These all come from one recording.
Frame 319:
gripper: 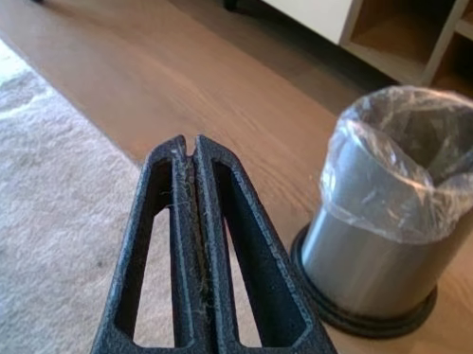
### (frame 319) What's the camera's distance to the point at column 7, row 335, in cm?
84.9

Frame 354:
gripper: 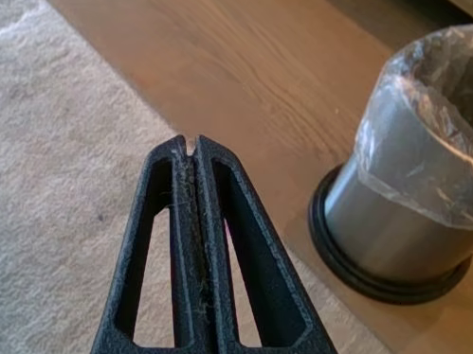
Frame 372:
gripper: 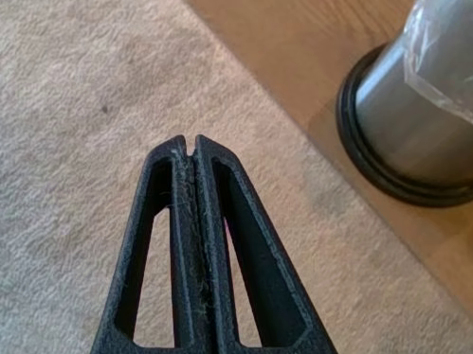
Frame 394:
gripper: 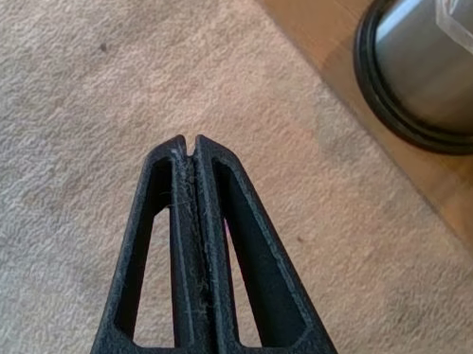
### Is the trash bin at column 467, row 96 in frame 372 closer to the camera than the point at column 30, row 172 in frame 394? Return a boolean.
true

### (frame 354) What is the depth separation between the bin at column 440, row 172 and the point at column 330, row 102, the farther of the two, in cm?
43.7

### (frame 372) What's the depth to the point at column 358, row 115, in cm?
82.0

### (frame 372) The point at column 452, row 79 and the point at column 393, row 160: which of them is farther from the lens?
point at column 393, row 160

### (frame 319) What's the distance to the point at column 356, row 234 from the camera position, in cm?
85.5

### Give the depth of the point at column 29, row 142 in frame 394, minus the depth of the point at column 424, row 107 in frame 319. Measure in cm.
-18.6

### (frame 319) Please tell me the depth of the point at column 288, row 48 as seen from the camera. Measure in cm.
148.5

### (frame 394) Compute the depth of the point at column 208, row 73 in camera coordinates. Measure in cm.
74.7

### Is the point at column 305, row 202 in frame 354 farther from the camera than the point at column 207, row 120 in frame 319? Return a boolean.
false

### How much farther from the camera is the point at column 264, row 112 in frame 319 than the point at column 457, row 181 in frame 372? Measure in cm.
51.7

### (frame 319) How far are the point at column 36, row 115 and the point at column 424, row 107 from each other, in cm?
71.0

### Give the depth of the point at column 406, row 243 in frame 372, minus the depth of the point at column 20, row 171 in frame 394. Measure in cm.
11.8

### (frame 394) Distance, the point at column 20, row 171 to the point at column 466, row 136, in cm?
51.0

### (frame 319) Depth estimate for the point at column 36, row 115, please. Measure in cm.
118.9

